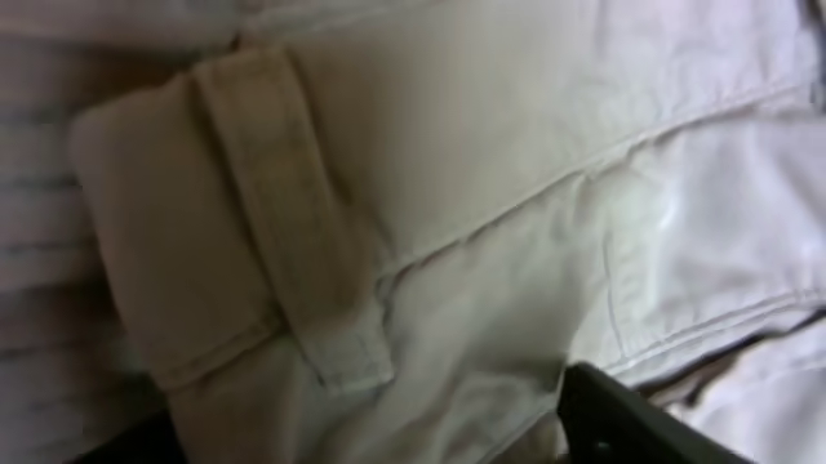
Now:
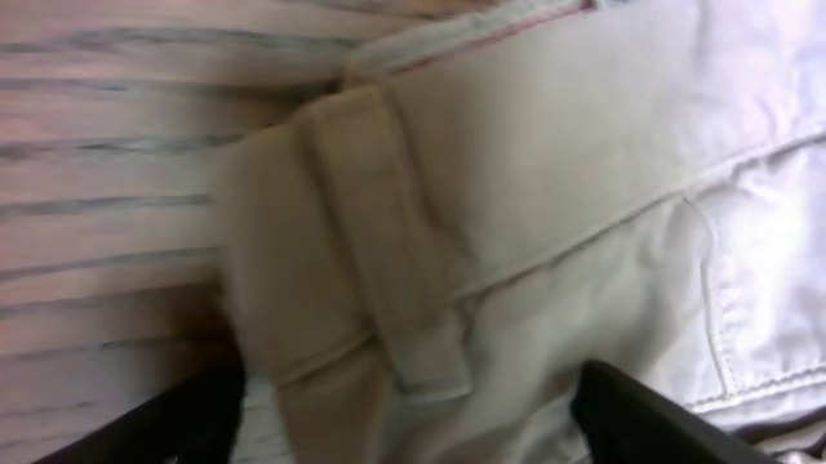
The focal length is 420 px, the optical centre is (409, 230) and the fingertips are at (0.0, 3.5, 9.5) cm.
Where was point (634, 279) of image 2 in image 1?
[549, 254]
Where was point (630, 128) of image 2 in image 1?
[541, 107]
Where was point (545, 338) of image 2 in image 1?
[466, 317]
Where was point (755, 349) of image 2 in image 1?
[646, 316]
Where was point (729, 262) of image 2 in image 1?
[626, 238]
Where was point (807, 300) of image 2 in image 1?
[684, 270]
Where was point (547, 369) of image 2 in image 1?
[469, 349]
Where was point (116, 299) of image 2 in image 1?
out of view
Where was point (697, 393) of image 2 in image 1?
[603, 361]
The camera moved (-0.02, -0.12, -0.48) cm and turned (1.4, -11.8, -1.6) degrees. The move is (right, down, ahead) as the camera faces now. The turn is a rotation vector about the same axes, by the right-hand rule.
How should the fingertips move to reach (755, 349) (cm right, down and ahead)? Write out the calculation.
Same point in image 1: (646, 316)
Lens distortion: small, but the point shifts too little to triangulate reliably
Depth ≈ 9.2 cm
Right of the camera ≈ 7.7 cm
Down from the camera ≈ 2.6 cm
From the fingertips = (right, down, depth) - fingertips = (7.7, 2.6, 9.2) - (0.0, 3.5, 9.5) = (7.7, -0.9, -0.3) cm
Would the fingertips close on that exact spot? no
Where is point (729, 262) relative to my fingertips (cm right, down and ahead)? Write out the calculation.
Same point in image 1: (626, 238)
Lens distortion: small, but the point shifts too little to triangulate reliably
Depth ≈ 8.7 cm
Right of the camera = (x - centre x) · depth / focal length = (729 - 409) · 8.7 / 420 = 6.6 cm
Down from the camera = (y - centre y) · depth / focal length = (262 - 230) · 8.7 / 420 = 0.7 cm
From the fingertips = (right, down, depth) - fingertips = (6.6, 0.7, 8.7) - (0.0, 3.5, 9.5) = (6.6, -2.8, -0.8) cm
Would the fingertips close on that exact spot? no
